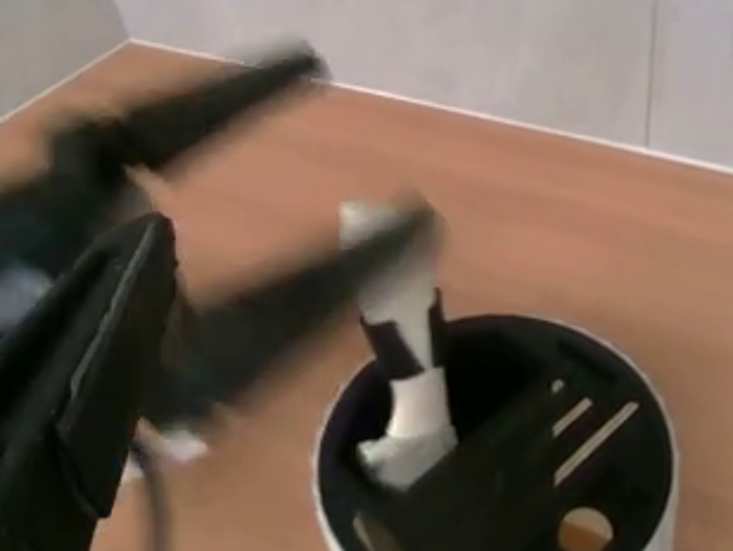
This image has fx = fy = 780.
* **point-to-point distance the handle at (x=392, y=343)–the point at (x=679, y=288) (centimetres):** 44
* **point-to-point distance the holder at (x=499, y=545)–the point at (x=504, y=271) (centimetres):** 42
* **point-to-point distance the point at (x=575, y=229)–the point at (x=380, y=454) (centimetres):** 46
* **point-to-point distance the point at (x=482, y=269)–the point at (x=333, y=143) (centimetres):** 28
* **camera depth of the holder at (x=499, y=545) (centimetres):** 30
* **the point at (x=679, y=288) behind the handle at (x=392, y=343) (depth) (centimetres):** 36
